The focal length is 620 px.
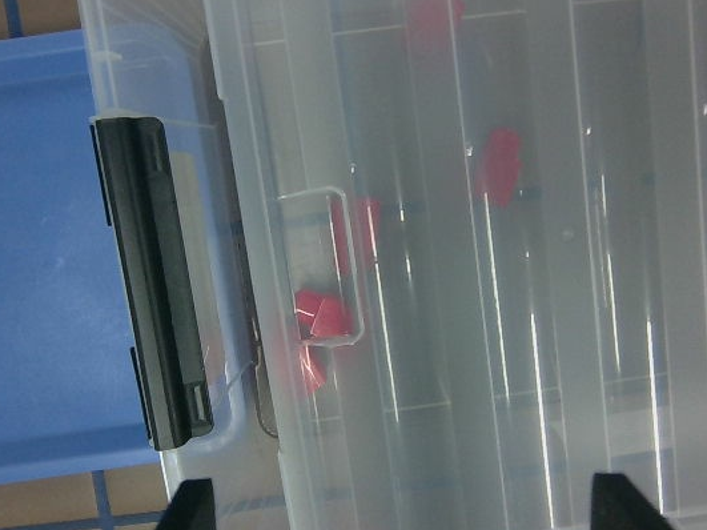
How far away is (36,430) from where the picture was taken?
19.81 inches

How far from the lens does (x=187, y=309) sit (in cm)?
32.8

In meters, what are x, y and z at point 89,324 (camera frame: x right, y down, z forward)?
(-0.210, 0.047, 0.492)

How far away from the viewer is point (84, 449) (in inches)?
19.38

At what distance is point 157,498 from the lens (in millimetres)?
515

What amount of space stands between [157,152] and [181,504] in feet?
0.739

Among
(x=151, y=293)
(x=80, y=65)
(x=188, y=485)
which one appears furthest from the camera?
(x=80, y=65)

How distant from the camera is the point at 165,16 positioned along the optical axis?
0.388 metres

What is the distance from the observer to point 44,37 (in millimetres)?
440

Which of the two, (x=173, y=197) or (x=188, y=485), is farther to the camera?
(x=173, y=197)

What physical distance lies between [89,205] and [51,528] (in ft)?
0.902

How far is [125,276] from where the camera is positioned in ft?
1.029

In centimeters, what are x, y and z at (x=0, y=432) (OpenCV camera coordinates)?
(-28.9, 13.7, 50.3)

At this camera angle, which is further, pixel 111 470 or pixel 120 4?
pixel 111 470

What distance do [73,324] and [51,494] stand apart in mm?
149

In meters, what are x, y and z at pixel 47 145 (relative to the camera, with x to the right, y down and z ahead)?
(-0.234, -0.091, 0.472)

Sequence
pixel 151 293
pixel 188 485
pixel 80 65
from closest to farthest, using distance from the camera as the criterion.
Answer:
pixel 188 485 < pixel 151 293 < pixel 80 65

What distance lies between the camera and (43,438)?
0.502m

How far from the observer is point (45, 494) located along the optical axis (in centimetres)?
51.2

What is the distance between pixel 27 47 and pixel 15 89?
0.040 metres

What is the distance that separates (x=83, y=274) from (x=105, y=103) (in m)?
0.218

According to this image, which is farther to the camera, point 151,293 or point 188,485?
point 151,293
